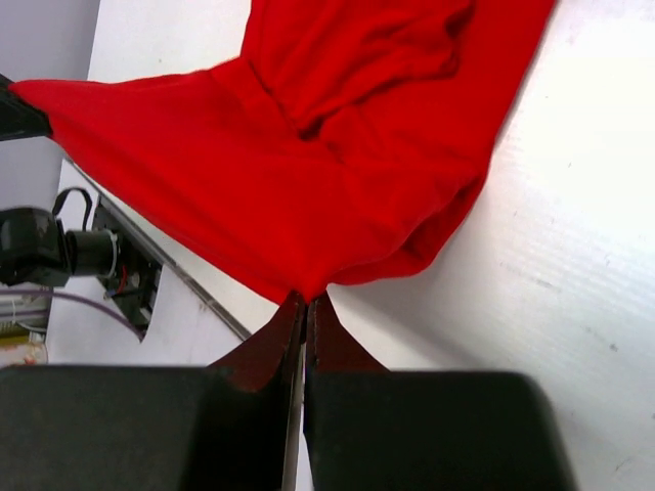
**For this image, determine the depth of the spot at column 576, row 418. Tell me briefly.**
Somewhere near 0.200 m.

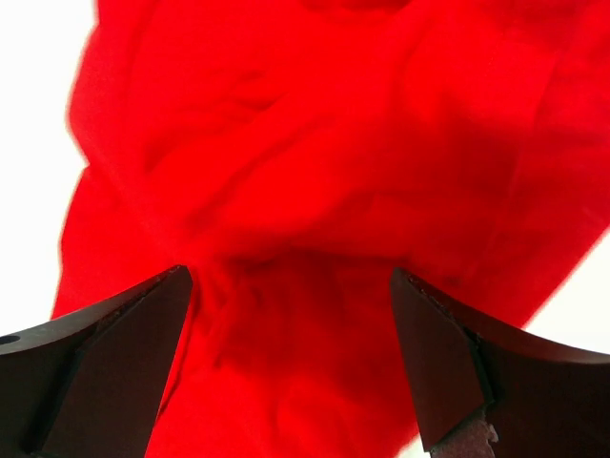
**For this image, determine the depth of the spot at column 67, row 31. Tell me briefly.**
Somewhere near 0.188 m.

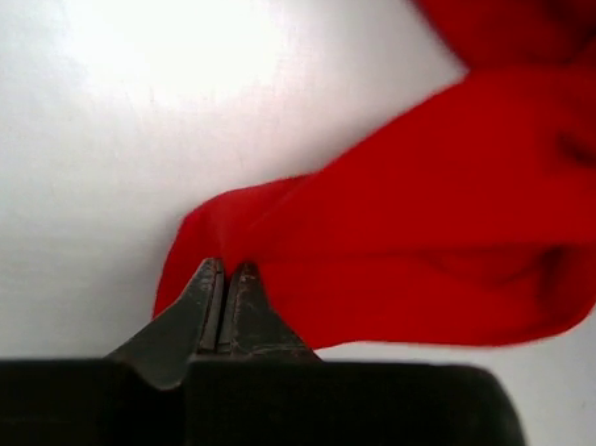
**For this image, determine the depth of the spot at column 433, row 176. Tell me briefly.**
Somewhere near 0.242 m.

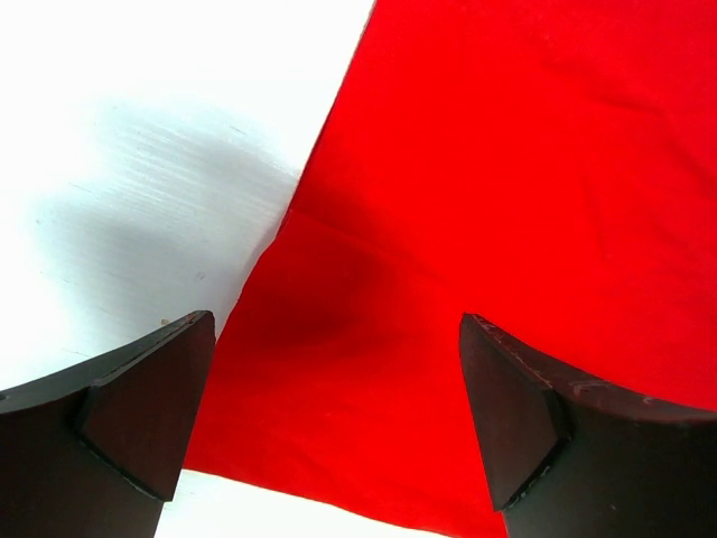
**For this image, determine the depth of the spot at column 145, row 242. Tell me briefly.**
Somewhere near 0.190 m.

